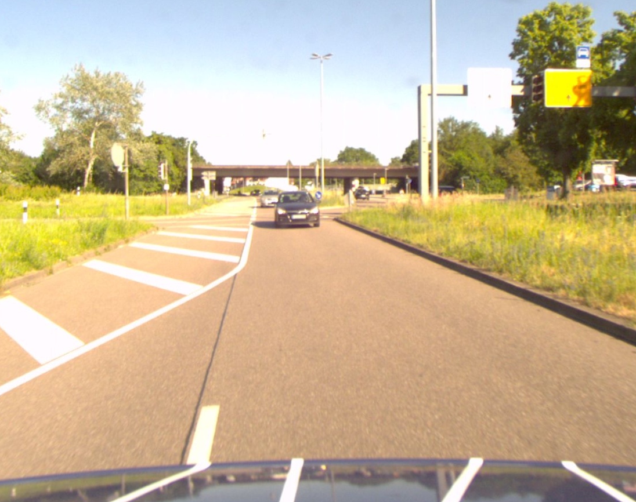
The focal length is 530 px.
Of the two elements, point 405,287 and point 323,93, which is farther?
point 323,93

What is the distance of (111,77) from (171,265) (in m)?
55.3

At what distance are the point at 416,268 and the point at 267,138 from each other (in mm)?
29733

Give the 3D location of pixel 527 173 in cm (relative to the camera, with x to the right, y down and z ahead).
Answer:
(2535, -963, 6527)

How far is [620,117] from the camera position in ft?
111

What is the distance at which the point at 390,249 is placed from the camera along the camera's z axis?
13.5 meters

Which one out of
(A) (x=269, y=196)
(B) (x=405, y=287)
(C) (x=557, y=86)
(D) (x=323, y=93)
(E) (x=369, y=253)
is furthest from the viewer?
(D) (x=323, y=93)

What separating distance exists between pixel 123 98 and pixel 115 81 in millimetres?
4784

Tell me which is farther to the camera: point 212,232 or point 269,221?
point 269,221

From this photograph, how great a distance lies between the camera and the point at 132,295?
8.63 meters

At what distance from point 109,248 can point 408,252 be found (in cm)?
793

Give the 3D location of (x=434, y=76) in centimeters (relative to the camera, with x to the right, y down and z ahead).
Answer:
(422, -646, 1906)

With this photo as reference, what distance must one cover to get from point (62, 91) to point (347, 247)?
6238 cm

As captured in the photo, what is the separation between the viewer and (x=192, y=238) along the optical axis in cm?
1797

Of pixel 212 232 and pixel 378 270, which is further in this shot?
pixel 212 232

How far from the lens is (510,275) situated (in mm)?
8440

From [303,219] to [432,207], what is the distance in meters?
6.08

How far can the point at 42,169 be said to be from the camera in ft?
237

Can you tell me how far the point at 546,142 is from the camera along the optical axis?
41.8m

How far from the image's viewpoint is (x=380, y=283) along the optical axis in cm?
904

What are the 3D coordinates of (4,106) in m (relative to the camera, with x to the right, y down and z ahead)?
(-34.08, -15.64, 54.44)

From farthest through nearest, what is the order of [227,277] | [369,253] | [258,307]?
[369,253] > [227,277] > [258,307]

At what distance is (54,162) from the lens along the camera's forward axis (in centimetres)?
6200
